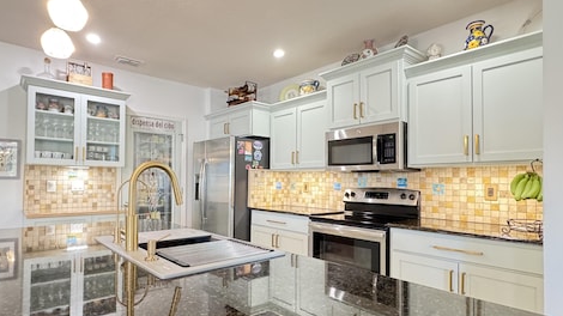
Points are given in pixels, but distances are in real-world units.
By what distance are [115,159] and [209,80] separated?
5.26 ft

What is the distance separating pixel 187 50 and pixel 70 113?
1.39 metres

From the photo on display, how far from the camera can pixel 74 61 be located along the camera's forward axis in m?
3.32

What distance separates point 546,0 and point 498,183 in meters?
1.28

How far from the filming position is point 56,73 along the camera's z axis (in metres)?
3.20

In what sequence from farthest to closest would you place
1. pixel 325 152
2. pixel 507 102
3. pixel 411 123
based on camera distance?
1. pixel 325 152
2. pixel 411 123
3. pixel 507 102

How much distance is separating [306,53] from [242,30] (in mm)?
813

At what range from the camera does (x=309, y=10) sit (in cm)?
261

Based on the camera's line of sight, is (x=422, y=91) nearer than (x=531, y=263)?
No

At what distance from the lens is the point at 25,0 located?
2.26 m

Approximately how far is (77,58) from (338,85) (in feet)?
9.21

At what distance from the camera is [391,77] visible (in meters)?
2.80

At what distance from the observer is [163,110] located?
4108 millimetres

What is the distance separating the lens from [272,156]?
13.0 ft

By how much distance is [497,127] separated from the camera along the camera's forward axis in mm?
2337

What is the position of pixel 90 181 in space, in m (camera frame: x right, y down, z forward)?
(-2.23, 0.27, 3.46)

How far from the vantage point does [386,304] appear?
0.77 meters

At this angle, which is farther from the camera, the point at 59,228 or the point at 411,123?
the point at 411,123

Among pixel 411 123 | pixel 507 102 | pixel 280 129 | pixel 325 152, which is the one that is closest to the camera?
pixel 507 102

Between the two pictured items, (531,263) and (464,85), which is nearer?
(531,263)

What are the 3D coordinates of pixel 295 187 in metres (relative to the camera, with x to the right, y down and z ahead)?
(0.15, 0.38, 4.10)

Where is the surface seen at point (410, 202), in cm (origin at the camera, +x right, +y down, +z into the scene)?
(109, 40, 289)

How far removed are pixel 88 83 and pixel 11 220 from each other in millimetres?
1600
